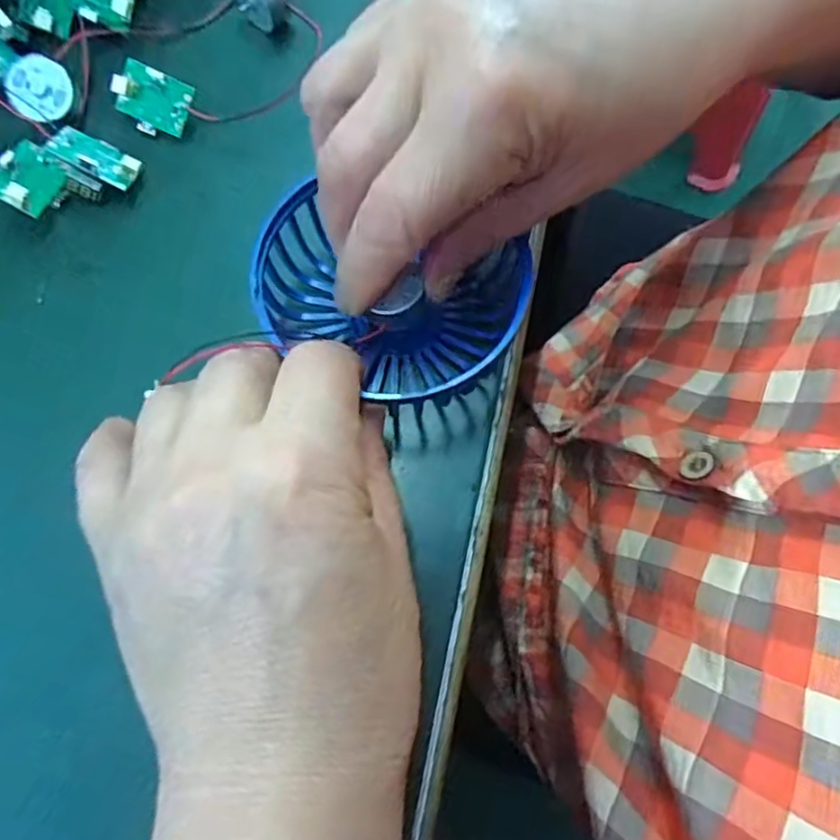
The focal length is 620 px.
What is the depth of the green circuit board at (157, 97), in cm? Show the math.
Edges: (110, 81), (188, 117)
True span ≈ 3.4 cm
Span in the image = sqrt((188 - 110)^2 + (117 - 81)^2) = 86 px
Distance = focal length * true span / span in the image = 620 * 3.4 / 86 = 24.5 cm
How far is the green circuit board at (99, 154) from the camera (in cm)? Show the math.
Edges: (52, 135), (136, 179)
True span ≈ 3.7 cm
Span in the image = sqrt((136 - 52)^2 + (179 - 135)^2) = 95 px
Distance = focal length * true span / span in the image = 620 * 3.7 / 95 = 24.1 cm
